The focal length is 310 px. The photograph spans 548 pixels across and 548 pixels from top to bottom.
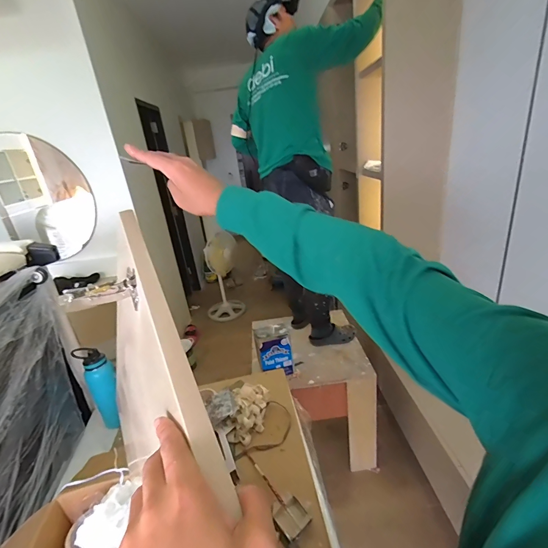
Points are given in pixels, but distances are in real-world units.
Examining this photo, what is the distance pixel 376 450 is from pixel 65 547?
4.697 ft

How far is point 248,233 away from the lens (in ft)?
1.466

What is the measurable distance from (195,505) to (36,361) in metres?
0.915

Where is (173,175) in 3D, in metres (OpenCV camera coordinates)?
(-0.144, -0.142, 0.448)

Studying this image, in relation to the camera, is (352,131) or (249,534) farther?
(352,131)

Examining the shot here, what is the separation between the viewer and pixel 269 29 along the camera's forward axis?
128.3 cm

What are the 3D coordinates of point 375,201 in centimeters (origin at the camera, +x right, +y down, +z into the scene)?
(47.6, -34.0, 147.1)

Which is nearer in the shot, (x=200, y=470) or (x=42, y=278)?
(x=200, y=470)

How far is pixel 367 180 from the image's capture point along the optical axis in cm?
156.6

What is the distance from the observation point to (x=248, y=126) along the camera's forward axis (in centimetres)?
144.1

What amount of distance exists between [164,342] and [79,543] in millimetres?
612

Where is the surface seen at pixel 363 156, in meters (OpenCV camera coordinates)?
(0.504, -0.656, 1.747)

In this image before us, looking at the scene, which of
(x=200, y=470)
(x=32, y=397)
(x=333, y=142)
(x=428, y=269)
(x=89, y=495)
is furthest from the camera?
(x=333, y=142)

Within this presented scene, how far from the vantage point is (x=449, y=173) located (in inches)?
56.09

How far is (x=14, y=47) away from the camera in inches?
73.89

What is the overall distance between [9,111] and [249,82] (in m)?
1.811

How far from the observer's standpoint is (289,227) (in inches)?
16.71

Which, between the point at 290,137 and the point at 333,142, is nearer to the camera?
the point at 290,137

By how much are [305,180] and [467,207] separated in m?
0.725

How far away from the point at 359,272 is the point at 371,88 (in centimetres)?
135.2

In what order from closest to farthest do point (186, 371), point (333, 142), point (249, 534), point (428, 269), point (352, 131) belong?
point (249, 534), point (186, 371), point (428, 269), point (352, 131), point (333, 142)

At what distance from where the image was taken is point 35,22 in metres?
1.809

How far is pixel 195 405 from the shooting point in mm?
258
